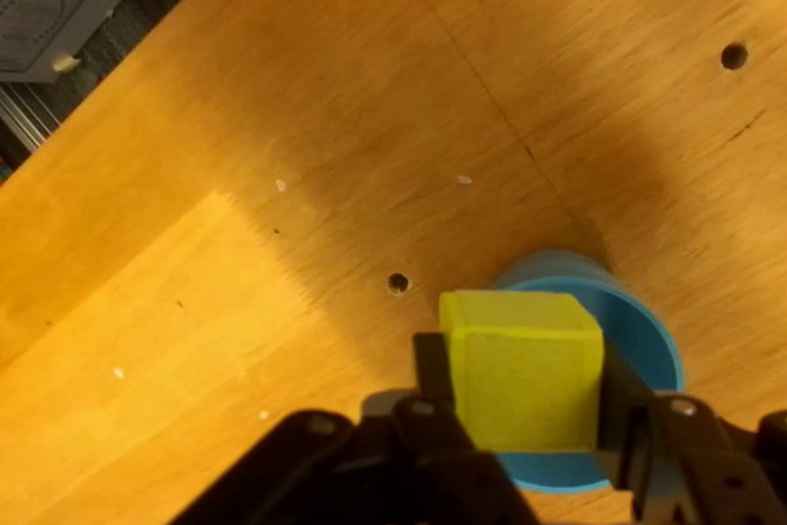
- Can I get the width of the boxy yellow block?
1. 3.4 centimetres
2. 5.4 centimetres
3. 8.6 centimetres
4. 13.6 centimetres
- 1. 3.4 centimetres
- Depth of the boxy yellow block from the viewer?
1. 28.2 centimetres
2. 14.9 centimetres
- 2. 14.9 centimetres
